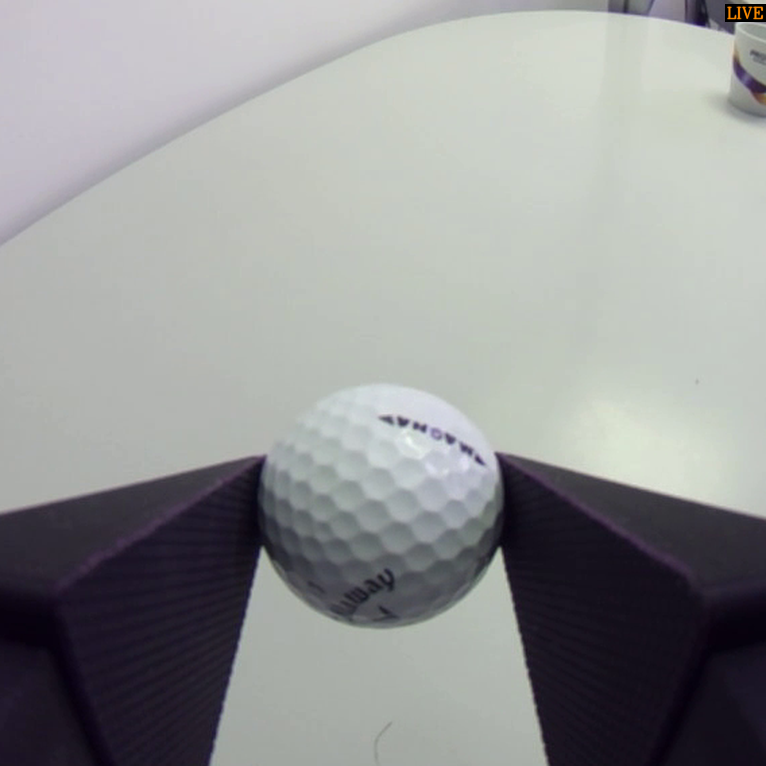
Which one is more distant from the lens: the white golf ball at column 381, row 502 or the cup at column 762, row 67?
The cup

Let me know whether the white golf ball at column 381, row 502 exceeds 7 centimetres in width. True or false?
False

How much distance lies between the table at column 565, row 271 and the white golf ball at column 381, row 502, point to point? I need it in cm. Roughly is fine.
37 centimetres

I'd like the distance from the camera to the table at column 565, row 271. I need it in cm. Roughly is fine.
44 centimetres

